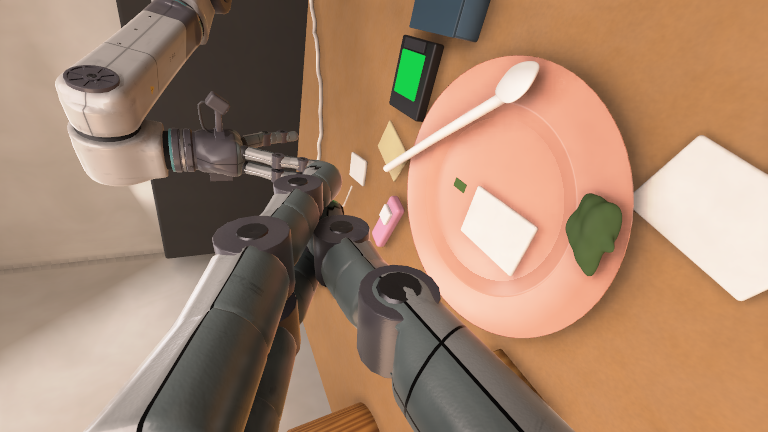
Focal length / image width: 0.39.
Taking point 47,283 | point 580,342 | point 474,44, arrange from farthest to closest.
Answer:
point 47,283 > point 474,44 > point 580,342

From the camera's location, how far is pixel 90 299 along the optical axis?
77.58 inches

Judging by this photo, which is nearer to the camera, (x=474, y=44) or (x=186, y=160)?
(x=186, y=160)

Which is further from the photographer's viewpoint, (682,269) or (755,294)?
(682,269)

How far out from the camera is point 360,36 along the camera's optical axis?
0.914 metres

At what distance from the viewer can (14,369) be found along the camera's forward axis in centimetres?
157.1

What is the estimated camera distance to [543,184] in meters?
0.442

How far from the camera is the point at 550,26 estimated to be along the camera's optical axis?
16.59 inches

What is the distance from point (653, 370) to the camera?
1.145 feet

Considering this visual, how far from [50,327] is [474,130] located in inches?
98.44

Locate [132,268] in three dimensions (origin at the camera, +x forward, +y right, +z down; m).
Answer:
(2.236, -1.780, 0.372)

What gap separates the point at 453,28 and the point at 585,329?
480mm

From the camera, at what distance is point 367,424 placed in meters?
1.014

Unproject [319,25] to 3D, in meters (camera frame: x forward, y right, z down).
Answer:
(1.211, -0.247, -0.731)

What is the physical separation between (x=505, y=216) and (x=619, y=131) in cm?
19.0

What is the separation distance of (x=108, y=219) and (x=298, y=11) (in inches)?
72.54

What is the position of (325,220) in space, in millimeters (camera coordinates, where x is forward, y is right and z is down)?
(105, -20, 2)

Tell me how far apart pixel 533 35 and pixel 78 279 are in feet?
9.282

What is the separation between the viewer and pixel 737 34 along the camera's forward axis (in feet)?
0.906

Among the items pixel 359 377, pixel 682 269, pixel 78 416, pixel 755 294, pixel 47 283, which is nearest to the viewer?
pixel 755 294

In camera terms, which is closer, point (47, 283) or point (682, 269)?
point (682, 269)

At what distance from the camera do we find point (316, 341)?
1.602 meters

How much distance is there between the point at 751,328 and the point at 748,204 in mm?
111
